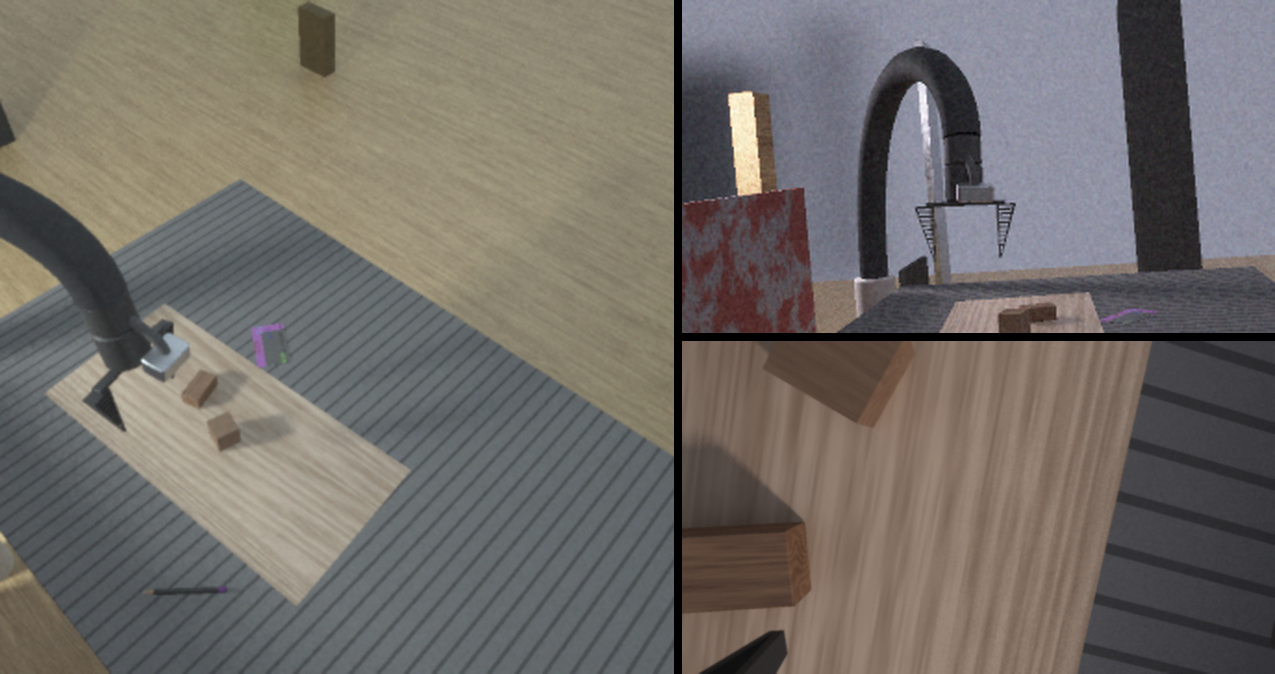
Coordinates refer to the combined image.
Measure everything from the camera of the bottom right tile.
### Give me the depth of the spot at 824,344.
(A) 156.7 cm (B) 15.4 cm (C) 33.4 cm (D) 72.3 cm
B

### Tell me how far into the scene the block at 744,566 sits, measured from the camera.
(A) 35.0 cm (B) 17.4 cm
B

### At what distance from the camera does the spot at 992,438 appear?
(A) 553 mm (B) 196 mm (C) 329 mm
B

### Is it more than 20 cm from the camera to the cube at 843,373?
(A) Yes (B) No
B

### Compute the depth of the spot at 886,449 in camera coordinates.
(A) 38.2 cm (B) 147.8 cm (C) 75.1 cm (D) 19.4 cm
D

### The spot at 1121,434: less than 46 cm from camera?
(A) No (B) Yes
B

